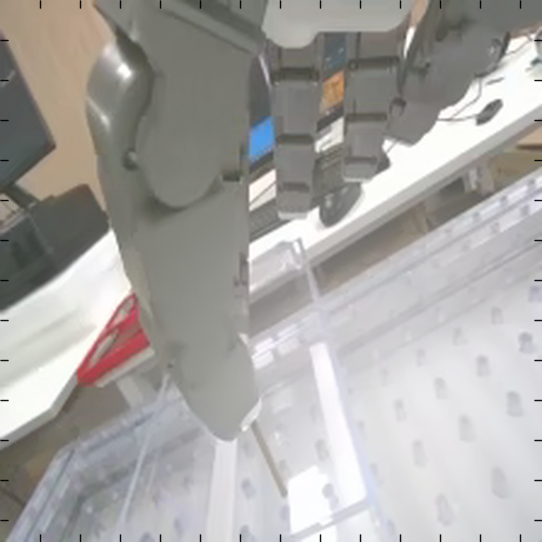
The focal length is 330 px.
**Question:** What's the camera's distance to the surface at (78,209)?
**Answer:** 41.1 inches

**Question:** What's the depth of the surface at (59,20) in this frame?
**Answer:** 90.9 inches

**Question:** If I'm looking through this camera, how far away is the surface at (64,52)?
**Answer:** 92.9 inches

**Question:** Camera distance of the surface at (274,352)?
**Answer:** 11.8 inches

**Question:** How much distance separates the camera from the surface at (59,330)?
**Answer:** 36.1 inches

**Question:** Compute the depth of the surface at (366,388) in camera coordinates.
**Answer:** 8.6 inches

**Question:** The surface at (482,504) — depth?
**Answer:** 5.5 inches

